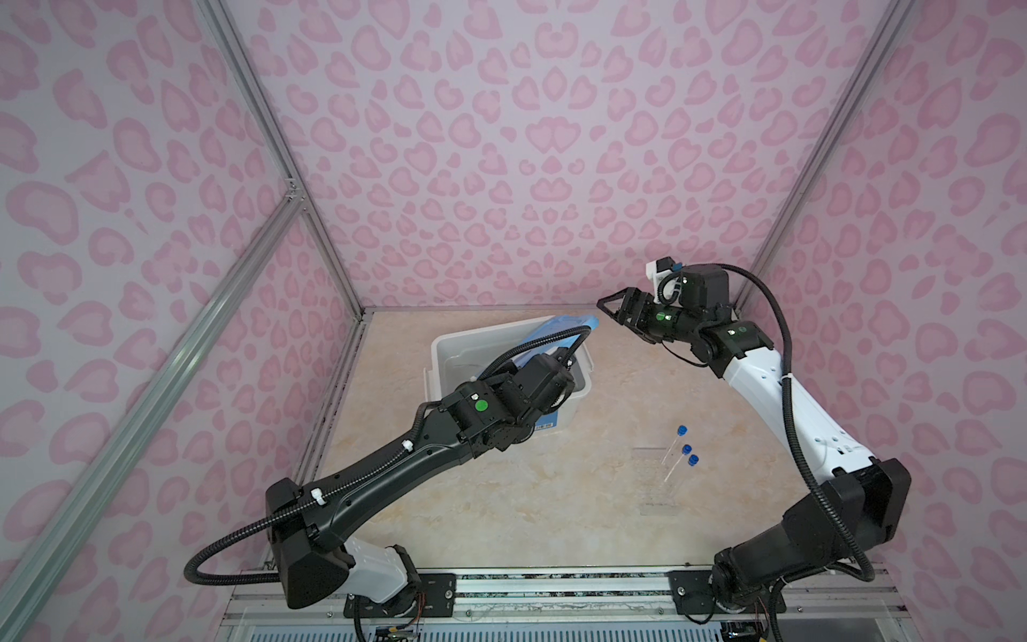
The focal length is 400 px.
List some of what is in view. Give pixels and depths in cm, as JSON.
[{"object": "clear test tube rack", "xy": [666, 501], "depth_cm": 85.8}, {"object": "diagonal aluminium frame bar", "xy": [238, 278], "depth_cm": 73.7}, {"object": "clear plastic pipette", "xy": [510, 460], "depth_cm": 92.3}]
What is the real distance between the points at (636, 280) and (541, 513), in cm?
71.6
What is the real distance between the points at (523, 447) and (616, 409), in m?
0.257
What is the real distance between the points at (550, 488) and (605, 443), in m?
0.170
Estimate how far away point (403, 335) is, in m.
1.185
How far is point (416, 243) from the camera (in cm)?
109.3
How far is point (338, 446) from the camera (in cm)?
95.5
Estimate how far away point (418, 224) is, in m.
1.050
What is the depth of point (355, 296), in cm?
121.3
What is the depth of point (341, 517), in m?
0.406
